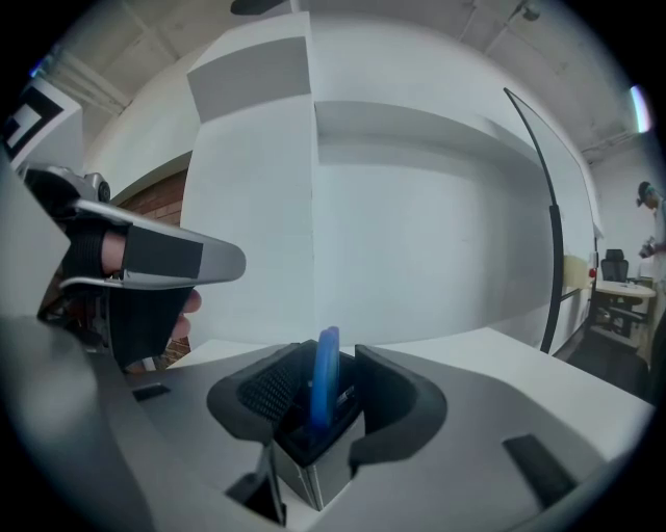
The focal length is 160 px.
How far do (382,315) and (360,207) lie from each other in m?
0.384

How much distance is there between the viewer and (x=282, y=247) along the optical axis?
33.7 centimetres

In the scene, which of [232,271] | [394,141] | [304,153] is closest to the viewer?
[232,271]

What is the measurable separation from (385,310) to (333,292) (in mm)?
195

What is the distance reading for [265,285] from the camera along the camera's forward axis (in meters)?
0.341

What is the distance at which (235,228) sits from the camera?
0.339 m

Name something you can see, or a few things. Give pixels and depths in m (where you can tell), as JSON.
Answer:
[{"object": "container", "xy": [310, 469]}, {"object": "white wall", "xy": [416, 230], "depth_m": 0.511}, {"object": "blue handle", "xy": [326, 376]}]

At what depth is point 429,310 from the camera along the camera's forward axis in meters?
0.526

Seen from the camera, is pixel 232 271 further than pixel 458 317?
No

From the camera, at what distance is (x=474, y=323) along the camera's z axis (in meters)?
0.529

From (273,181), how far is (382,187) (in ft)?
1.214

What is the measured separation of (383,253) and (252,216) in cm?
41.1

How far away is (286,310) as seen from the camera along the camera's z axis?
1.125 ft

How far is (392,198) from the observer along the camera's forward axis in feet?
1.661

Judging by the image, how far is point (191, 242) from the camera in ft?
0.198

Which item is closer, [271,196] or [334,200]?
[271,196]

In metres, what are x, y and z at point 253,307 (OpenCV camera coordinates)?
(-0.184, 0.093, 0.344)

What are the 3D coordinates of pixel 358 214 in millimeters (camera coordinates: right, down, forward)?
(92, -181, 511)
